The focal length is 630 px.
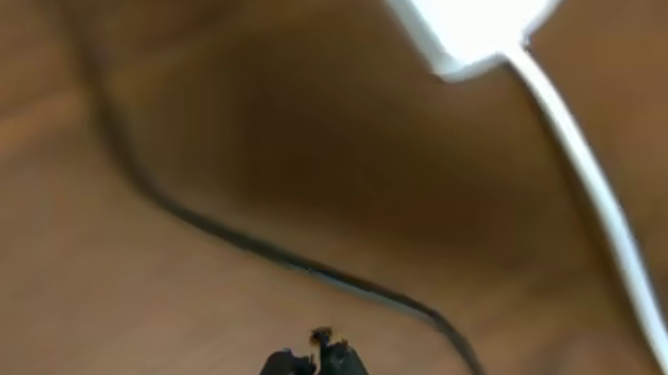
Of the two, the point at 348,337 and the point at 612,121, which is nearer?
the point at 348,337

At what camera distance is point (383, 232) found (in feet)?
0.886

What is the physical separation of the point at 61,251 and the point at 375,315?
0.443 ft

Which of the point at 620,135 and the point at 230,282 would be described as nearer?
the point at 230,282

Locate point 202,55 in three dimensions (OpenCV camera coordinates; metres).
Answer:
(-0.060, -0.060, 0.283)

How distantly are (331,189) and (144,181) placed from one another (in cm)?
8.1

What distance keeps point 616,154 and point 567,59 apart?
0.048 meters

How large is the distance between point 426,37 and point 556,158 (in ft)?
0.255

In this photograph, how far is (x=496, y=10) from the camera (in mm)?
267

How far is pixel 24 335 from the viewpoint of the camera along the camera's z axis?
0.253 meters

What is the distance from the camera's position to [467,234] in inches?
10.68

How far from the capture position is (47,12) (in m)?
0.283

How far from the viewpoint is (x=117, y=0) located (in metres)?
0.287

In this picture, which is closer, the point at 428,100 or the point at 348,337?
the point at 348,337

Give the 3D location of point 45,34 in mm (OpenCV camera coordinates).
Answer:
(-132, -70, 281)

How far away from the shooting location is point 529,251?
27.1 centimetres

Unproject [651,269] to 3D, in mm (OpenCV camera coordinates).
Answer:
(134, 34, 272)

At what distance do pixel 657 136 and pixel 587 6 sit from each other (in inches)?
2.67

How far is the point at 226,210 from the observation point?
269 millimetres

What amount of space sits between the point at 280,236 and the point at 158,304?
5.8 centimetres

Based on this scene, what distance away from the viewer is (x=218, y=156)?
27.4 centimetres
